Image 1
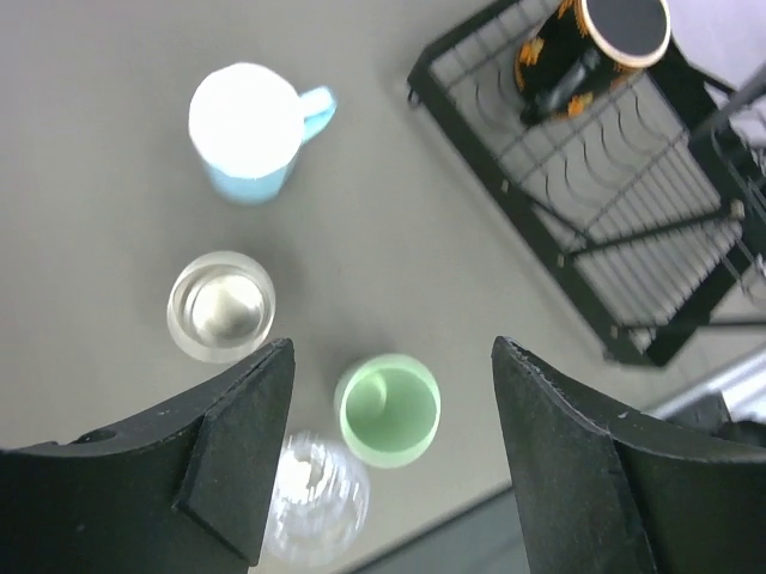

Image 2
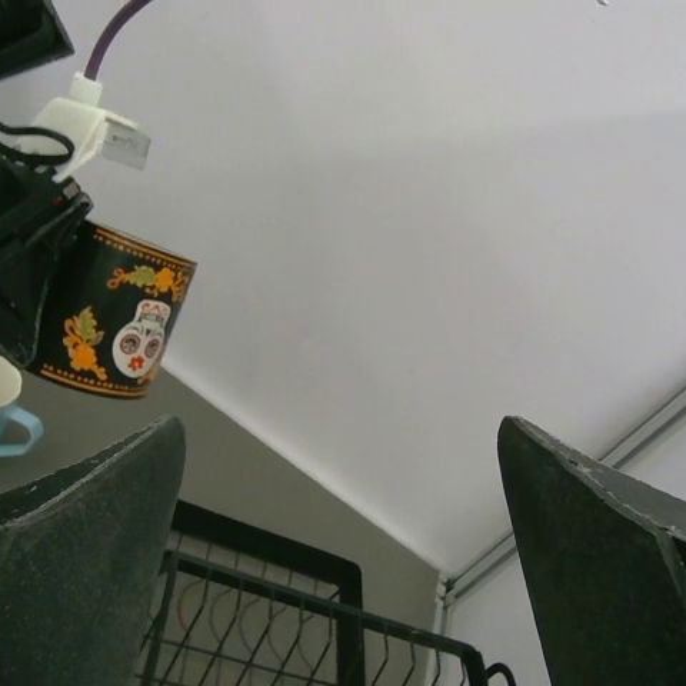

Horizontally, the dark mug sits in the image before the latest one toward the right.
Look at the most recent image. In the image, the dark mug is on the left.
